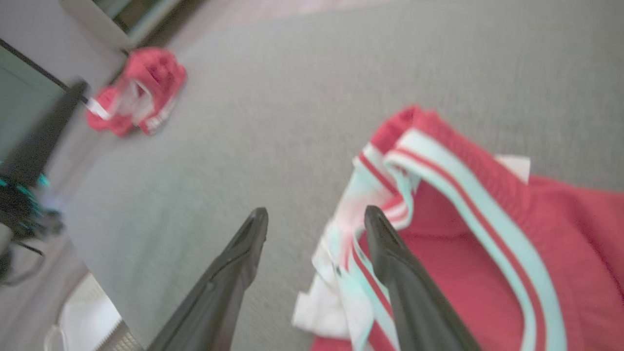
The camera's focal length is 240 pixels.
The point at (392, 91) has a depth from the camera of 216 millimeters.
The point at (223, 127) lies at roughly 304 millimeters from the camera.
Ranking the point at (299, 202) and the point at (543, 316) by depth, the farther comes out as the point at (299, 202).
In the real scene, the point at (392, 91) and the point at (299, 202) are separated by 131 millimeters, point to point.
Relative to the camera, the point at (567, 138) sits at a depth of 142 millimeters.
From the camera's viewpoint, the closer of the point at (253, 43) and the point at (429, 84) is the point at (429, 84).
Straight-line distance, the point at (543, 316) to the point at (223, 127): 327 millimeters.
